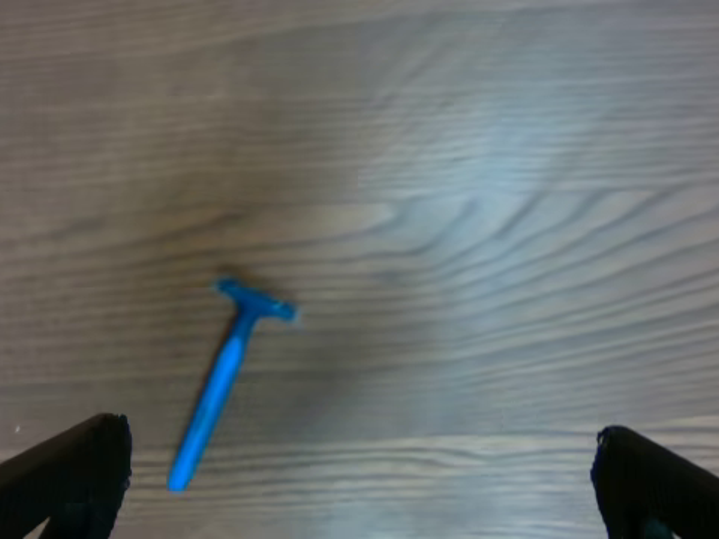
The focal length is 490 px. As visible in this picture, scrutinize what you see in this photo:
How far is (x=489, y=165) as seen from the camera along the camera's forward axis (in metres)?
0.242

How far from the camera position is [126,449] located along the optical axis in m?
0.096

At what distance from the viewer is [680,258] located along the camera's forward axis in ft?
0.806

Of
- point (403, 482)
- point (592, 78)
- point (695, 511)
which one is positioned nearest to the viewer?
point (695, 511)

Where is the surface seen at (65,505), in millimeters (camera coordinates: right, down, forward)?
(-47, 38, 77)

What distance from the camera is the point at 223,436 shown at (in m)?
0.259

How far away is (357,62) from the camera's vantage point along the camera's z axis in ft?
0.779

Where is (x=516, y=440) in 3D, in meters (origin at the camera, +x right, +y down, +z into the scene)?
(0.083, 0.091, 0.257)

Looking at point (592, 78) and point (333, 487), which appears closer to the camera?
point (592, 78)

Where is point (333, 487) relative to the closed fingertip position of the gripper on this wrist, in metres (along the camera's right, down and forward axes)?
(-0.014, 0.083, 0.166)

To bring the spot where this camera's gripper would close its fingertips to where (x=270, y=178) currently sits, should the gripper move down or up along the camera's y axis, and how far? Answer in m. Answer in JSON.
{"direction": "up", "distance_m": 0.079}

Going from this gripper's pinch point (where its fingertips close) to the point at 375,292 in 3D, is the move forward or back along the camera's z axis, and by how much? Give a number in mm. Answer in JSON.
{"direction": "forward", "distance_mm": 155}

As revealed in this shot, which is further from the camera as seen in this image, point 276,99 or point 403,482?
point 403,482

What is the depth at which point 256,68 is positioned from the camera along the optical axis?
23.8 cm

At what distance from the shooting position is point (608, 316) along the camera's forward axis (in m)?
0.249

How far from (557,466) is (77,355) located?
262 mm

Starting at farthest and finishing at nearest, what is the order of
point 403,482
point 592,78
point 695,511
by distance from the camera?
point 403,482, point 592,78, point 695,511

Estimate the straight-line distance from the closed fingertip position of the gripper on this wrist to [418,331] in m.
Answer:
0.160

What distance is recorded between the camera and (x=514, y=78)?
0.237 meters

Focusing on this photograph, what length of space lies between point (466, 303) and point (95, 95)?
214 mm

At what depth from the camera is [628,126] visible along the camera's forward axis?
239 mm

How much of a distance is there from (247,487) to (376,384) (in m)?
0.091

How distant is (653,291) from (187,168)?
0.805ft

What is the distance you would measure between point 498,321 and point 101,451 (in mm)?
202

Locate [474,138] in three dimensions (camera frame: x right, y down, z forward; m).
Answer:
(0.057, -0.065, 0.241)

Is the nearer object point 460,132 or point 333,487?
point 460,132

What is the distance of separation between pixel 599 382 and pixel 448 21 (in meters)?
0.199
